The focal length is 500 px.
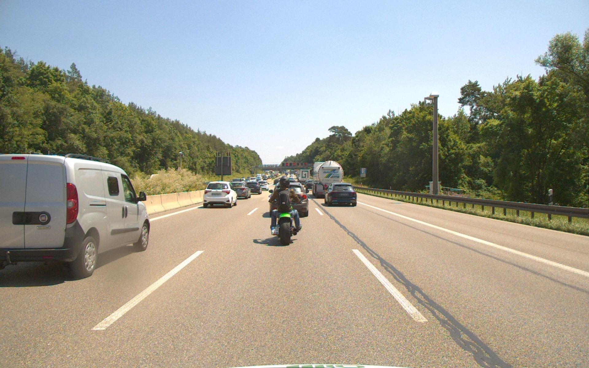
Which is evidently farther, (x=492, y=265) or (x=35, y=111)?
(x=35, y=111)

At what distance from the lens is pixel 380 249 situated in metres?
11.3

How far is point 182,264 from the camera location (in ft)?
29.8

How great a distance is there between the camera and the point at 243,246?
1188cm

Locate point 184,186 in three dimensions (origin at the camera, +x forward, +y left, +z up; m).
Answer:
(31.51, 7.28, -0.31)

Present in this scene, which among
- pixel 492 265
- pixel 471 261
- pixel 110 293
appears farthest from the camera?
pixel 471 261

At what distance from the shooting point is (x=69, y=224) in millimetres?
7191

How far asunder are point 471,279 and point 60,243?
247 inches

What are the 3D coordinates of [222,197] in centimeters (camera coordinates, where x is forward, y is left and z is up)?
(2834, 441, -91)

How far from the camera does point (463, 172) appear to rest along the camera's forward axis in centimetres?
7212

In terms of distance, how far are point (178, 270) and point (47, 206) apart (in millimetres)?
2499

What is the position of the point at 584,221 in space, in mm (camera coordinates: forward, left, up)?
(17347, -9980, -1357)

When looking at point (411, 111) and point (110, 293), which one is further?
point (411, 111)

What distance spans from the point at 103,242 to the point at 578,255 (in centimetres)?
964

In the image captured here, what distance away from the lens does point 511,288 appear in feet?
23.7

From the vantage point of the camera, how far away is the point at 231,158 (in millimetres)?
56633

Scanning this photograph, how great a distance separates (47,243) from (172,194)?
20600 mm

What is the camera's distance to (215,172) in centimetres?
5639

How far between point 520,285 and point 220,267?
4941mm

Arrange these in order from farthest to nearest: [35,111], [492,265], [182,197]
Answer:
[35,111], [182,197], [492,265]

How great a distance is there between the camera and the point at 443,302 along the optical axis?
6419 millimetres

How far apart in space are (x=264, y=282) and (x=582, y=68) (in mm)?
33194

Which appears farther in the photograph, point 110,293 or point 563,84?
point 563,84
